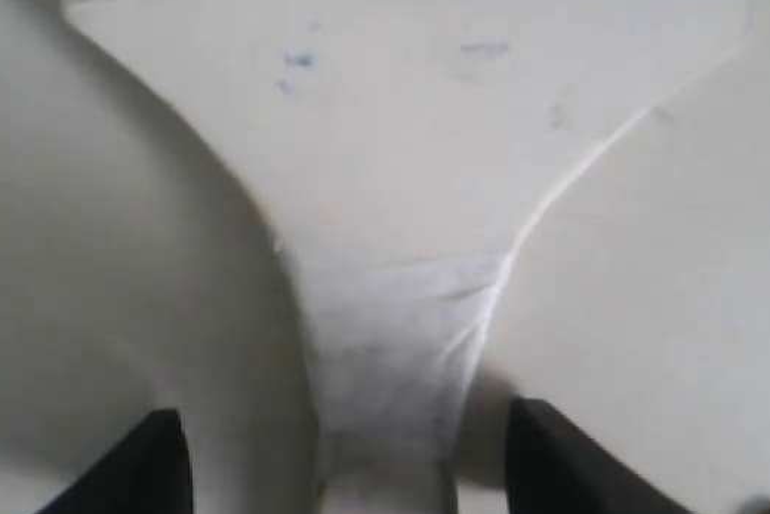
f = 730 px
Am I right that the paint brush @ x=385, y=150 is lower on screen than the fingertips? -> no
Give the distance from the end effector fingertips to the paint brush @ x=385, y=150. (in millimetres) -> 52 mm
